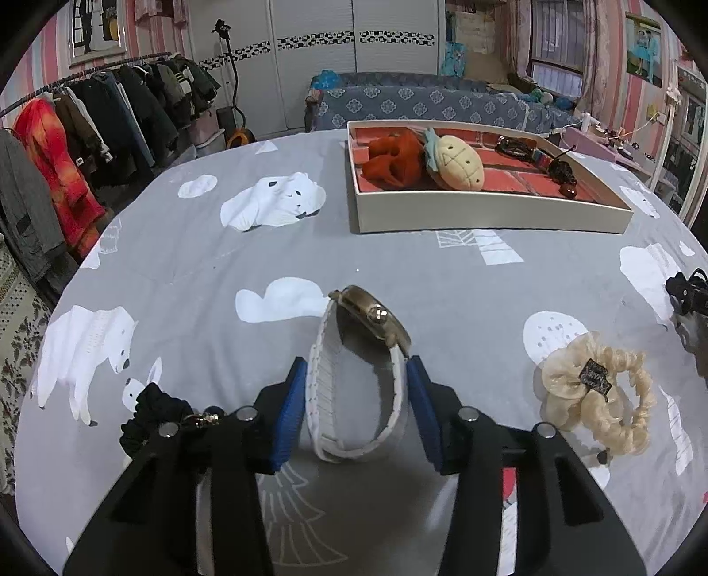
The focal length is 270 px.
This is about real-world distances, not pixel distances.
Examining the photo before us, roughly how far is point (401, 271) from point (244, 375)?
0.118 metres

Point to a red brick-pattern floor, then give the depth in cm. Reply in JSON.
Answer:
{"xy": [516, 181], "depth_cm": 26.9}

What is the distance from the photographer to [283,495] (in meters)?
0.092

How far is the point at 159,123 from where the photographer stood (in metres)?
1.073

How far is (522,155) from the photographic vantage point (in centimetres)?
31.9

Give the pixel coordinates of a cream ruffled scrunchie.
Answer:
(598, 399)

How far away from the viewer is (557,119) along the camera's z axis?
3.911ft

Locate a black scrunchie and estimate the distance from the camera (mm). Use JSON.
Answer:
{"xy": [151, 417], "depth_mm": 101}

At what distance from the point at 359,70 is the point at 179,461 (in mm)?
3579

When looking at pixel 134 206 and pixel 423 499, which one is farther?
pixel 134 206

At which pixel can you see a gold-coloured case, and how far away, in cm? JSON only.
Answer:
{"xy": [375, 314], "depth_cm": 11.7}

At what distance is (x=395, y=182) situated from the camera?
0.796ft

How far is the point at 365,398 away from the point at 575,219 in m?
0.253

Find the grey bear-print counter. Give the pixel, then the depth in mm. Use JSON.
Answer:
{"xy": [199, 266], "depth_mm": 195}

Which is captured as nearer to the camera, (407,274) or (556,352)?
(556,352)

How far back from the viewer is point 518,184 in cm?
26.2

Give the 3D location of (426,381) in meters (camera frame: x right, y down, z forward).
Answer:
(0.027, 0.033, 0.094)

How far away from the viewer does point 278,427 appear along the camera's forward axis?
71mm

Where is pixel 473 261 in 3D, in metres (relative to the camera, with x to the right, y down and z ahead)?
(0.086, -0.021, 0.184)

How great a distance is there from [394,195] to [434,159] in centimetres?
7.2

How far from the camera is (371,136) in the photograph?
1.164ft

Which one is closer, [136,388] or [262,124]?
[136,388]
